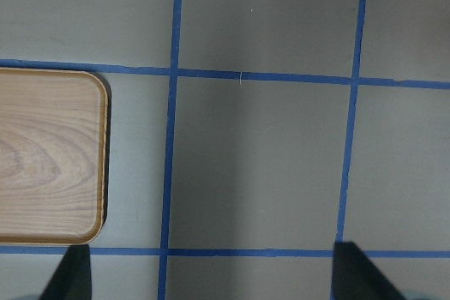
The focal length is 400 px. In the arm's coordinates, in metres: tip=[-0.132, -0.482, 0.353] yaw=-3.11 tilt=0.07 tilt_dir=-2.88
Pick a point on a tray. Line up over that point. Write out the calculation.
Tray: at (5, 145)
Going straight down, the gripper lands at: (167, 130)
Offset right in the image ≈ -0.206 m
Offset up in the image ≈ -0.016 m
Image right, in the arm's axes = (cos(yaw), sin(yaw)) = (cos(-3.11), sin(-3.11)) = (-1.000, -0.032)
Image up, in the arm's axes = (-sin(yaw), cos(yaw)) = (0.032, -1.000)
Move = offset right * image right + offset up * image up = -0.206 * (-1.000, -0.032) + (-0.016) * (0.032, -1.000) = (0.205, 0.023) m
Goal = tip + move = (-0.132, -0.482) + (0.205, 0.023) = (0.073, -0.459) m
Distance to move = sqrt(0.205^2 + 0.023^2) = 0.206 m
Lined up before the move (within 0.02 m)? 0.206 >= 0.02, so no
